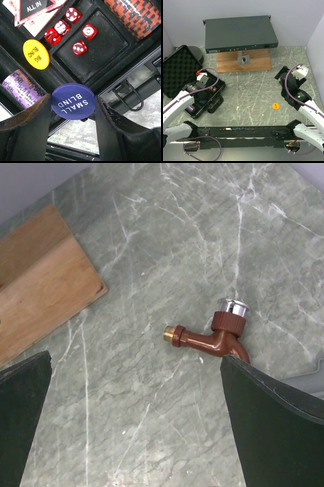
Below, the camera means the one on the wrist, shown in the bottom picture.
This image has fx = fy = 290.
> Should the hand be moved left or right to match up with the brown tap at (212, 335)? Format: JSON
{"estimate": "right"}
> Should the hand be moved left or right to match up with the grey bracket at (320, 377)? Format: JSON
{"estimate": "right"}
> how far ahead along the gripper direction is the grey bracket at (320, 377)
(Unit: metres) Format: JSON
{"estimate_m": 0.075}
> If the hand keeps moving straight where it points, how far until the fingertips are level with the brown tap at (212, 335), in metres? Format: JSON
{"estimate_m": 0.131}
